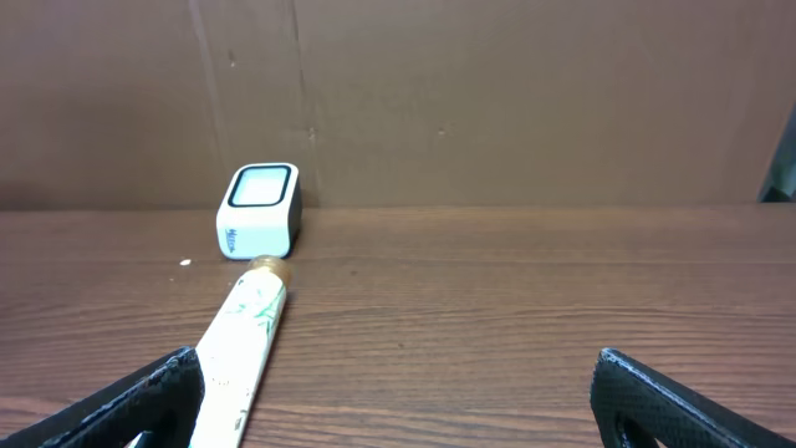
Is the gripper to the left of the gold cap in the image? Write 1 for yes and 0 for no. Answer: 0
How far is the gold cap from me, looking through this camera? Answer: About 0.42 m.
